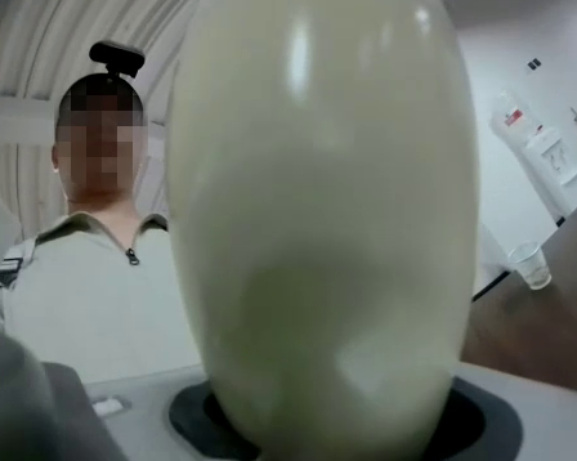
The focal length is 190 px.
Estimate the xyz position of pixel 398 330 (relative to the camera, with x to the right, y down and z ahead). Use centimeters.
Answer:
(3.0, 2.8, 4.4)

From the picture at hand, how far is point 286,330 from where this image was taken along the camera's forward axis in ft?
0.168

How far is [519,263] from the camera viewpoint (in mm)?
214

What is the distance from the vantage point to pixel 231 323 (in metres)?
0.058

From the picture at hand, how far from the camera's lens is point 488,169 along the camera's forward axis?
91.4 cm

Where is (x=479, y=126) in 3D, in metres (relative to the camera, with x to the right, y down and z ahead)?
(1.324, -0.856, 0.938)

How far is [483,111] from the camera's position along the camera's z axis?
1030 mm

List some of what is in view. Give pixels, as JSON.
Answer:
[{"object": "bottle", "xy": [327, 219]}, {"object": "cup", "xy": [531, 265]}]

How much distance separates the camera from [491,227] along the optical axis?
35.68 inches

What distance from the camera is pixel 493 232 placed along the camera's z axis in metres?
0.896

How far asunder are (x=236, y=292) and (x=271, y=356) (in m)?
0.022

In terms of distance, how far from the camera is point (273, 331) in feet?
0.172
